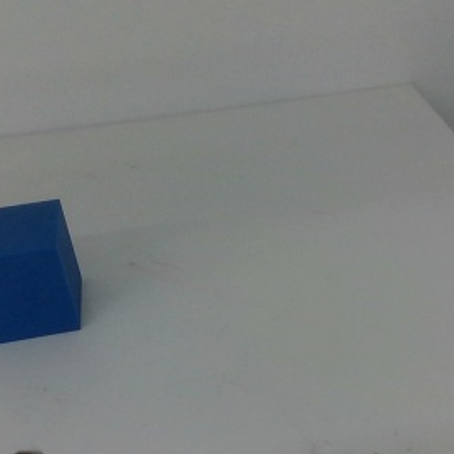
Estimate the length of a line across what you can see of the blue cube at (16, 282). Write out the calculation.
Real span ~ 6.8 cm
Edges: (3, 208), (26, 338)
Span in the image = sqrt((26 - 3)**2 + (338 - 208)**2) = 132 px
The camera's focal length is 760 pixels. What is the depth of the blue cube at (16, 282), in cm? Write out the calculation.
Depth = focal length * real span / span in the image = 760 * 6.8 / 132 = 39.2 cm
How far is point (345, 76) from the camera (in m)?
0.62
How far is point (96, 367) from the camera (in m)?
0.37
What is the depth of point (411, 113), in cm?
58.3
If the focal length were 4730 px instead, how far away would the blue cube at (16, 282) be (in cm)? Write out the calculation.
Depth = focal length * real span / span in the image = 4730 * 6.8 / 132 = 243.7 cm
